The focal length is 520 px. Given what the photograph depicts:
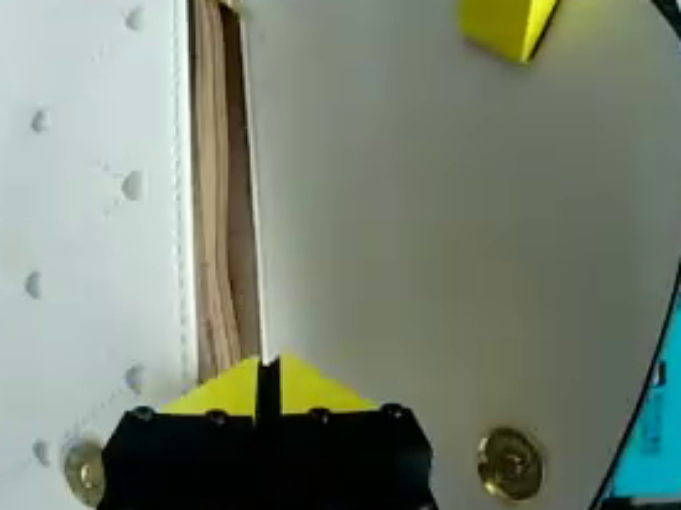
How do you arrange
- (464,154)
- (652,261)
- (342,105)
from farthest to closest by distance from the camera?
(342,105) > (464,154) > (652,261)

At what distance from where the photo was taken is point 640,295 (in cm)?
9.0

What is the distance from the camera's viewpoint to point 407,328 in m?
0.130

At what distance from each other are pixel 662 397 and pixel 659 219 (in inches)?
36.92

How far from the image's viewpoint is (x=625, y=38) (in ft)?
0.283

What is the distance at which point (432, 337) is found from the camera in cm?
12.5

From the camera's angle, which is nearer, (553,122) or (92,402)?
(553,122)

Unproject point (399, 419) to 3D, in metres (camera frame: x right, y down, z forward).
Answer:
(0.010, 0.028, 0.085)

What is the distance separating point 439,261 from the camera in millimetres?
124

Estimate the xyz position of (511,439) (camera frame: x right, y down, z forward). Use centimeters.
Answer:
(3.9, 4.3, 11.1)

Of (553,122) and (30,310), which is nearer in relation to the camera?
(553,122)

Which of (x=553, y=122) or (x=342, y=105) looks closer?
(x=553, y=122)

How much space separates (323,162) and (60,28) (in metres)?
0.093

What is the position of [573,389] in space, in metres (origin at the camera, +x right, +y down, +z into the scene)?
(0.049, 0.030, 0.100)

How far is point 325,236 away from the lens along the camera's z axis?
0.484 feet

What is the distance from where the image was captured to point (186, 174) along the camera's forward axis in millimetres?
126

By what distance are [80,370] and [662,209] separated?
143 mm

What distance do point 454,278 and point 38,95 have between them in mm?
132

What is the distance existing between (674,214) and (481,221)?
0.044 m

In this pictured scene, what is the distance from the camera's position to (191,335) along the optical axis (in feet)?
0.402

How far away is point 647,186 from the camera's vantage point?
0.286 feet

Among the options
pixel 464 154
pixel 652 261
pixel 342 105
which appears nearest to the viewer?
pixel 652 261

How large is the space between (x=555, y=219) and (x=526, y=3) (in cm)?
4.4
